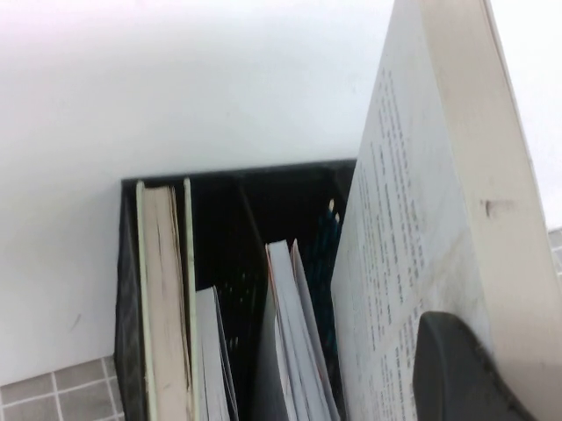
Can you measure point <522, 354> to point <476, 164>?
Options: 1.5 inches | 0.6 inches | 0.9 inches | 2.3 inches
1.5 inches
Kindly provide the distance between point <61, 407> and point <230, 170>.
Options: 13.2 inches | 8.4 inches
13.2 inches
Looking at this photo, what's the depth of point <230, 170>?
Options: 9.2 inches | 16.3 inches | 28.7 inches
16.3 inches
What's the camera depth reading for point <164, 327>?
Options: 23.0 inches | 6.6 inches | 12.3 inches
12.3 inches
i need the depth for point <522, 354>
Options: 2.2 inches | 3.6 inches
3.6 inches
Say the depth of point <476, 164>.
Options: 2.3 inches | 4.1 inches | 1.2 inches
4.1 inches
